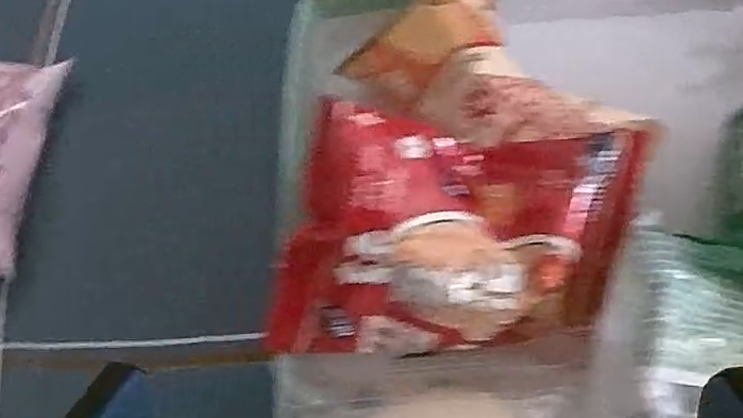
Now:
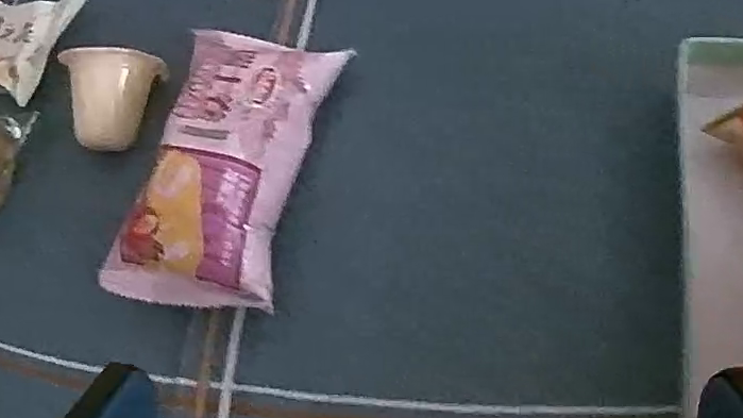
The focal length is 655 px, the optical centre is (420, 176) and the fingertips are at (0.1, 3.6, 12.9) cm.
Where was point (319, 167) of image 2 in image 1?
[55, 159]
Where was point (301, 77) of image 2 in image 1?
[27, 88]
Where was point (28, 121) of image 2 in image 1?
out of view
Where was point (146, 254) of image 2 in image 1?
out of view
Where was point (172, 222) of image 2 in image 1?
out of view
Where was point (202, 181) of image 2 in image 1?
out of view
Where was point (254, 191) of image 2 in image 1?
out of view
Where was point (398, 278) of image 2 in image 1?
[105, 240]
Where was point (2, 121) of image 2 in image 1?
out of view
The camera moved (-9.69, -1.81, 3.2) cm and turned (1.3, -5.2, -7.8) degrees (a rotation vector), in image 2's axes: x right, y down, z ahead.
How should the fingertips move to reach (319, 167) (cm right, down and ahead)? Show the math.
Match in image 1: (55, 159)
Lens distortion: too large to triangulate
Depth ≈ 23.6 cm
Right of the camera = (x − centre x) × depth ÷ focal length = (319 − 420) × 23.6 ÷ 655 = -3.6 cm
Down from the camera = (y − centre y) × depth ÷ focal length = (167 − 176) × 23.6 ÷ 655 = -0.3 cm
From the fingertips = (right, down, depth) − fingertips = (-3.6, -0.3, 23.6) − (0.1, 3.6, 12.9) = (-3.7, -3.9, 10.7) cm
Between the fingers? no
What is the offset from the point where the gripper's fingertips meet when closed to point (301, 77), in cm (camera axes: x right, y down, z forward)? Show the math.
Match in image 1: (27, 88)
Lens distortion: too large to triangulate
Depth ≈ 22.1 cm
Right of the camera = (x − centre x) × depth ÷ focal length = (301 − 420) × 22.1 ÷ 655 = -4.0 cm
Down from the camera = (y − centre y) × depth ÷ focal length = (77 − 176) × 22.1 ÷ 655 = -3.3 cm
From the fingertips = (right, down, depth) − fingertips = (-4.0, -3.3, 22.1) − (0.1, 3.6, 12.9) = (-4.1, -6.9, 9.2) cm
Between the fingers? no
